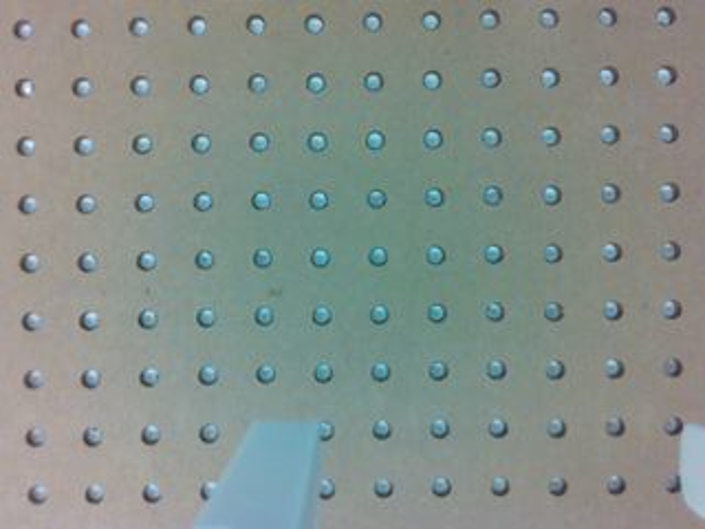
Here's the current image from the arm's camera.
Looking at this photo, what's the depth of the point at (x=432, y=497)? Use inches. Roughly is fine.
about 12 in
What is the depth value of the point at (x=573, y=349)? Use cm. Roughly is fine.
about 30 cm
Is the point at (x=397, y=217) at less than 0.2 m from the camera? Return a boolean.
false
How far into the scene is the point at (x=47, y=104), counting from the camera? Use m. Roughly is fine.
about 0.30 m
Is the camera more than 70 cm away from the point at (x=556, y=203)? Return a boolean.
false
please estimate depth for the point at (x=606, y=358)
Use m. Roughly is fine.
about 0.30 m
